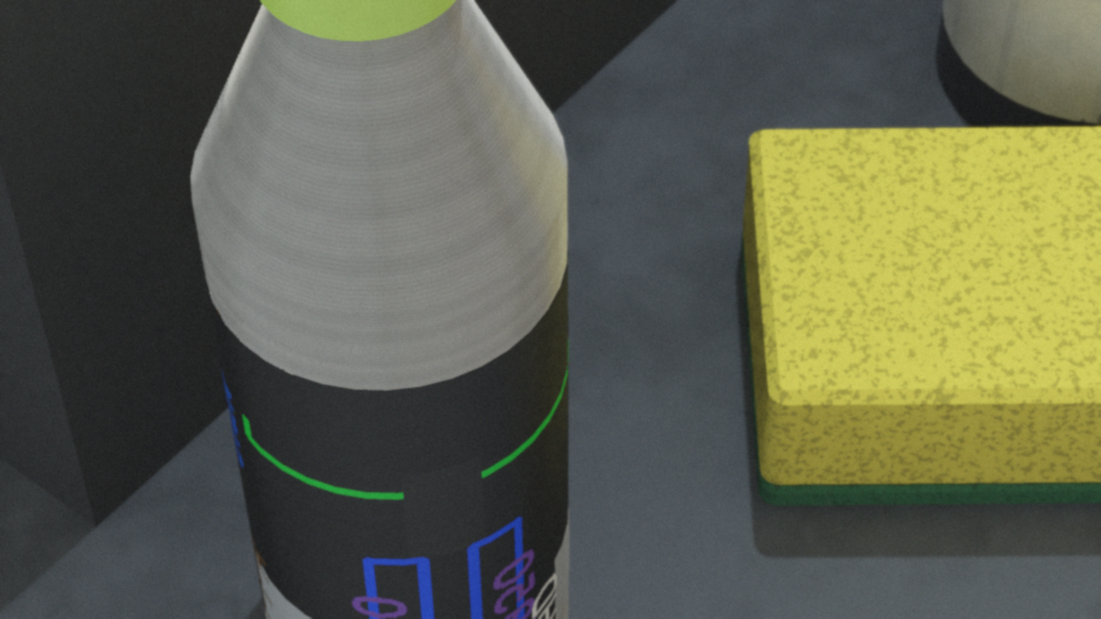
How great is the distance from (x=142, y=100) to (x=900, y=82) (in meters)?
0.198

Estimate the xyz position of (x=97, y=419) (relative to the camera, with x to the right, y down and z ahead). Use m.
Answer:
(-0.084, 0.020, 0.454)

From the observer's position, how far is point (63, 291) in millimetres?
426

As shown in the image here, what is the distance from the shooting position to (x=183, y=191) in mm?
440

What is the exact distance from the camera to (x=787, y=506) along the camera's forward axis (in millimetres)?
475

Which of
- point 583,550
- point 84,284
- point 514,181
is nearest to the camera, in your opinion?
point 514,181

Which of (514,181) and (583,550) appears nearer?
(514,181)

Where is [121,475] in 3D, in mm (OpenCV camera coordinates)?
(-82, 32, 471)

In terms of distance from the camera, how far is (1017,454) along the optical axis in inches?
18.17

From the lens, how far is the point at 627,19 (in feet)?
1.803

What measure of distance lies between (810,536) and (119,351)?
13.5cm

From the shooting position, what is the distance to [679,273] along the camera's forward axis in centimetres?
51.3

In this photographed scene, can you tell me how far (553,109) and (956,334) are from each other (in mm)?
123

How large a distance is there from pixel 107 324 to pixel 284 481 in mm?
70

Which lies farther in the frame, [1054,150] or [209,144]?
[1054,150]

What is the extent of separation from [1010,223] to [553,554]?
0.118m

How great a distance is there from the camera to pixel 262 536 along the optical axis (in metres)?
0.411

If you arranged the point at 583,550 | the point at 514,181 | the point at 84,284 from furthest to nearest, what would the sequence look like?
the point at 583,550
the point at 84,284
the point at 514,181

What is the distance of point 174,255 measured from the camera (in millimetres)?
448

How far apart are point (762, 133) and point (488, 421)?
13.7 cm

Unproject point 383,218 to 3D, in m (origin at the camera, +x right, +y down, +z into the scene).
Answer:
(-0.023, -0.013, 0.340)

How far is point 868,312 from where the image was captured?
1.511 ft
